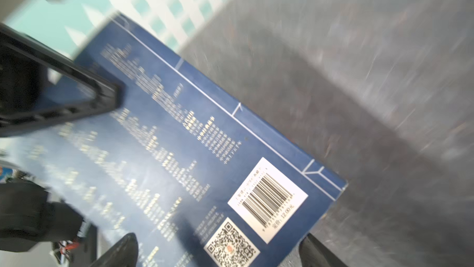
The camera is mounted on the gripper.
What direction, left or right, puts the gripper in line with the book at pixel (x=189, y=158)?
left
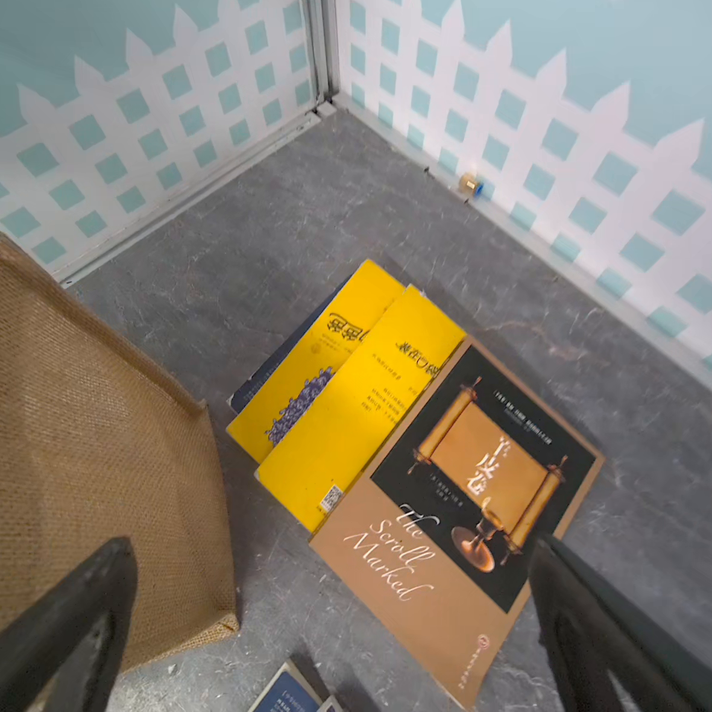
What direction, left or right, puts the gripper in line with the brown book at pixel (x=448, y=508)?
right
